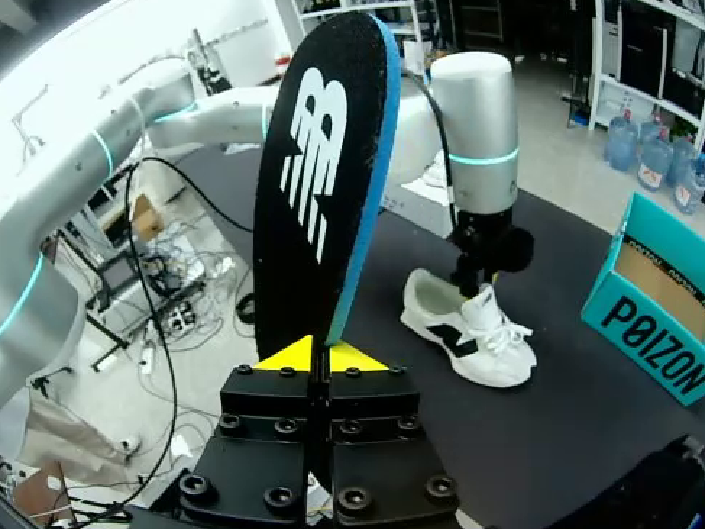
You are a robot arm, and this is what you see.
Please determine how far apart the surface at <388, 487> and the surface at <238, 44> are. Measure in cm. 534.4 centimeters
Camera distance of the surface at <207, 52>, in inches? 113.9 inches
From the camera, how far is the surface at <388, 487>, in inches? 2.2 inches
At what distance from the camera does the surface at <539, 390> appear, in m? 0.451 meters
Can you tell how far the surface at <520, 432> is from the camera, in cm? 41.6 centimeters
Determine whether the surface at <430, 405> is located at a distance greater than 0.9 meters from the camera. nope
